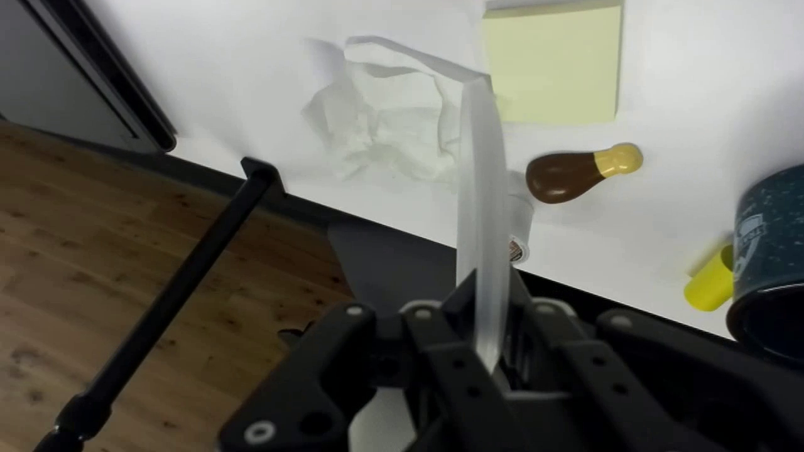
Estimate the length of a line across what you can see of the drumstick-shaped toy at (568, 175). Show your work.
True size ≈ 8.2 cm
Edges: (525, 182), (640, 166)
Size in the image = √((640 - 525)² + (182 - 166)²) = 116 px
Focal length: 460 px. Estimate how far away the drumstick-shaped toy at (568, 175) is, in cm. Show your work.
Distance from the camera = focal length · true size / size in the image = 460 · 8.2 / 116 = 32.5 cm
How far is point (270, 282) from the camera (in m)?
2.21
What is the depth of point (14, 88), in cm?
54.6
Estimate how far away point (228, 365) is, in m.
2.01
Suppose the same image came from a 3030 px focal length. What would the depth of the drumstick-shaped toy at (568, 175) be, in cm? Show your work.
Distance from the camera = focal length · true size / size in the image = 3030 · 8.2 / 116 = 214.2 cm
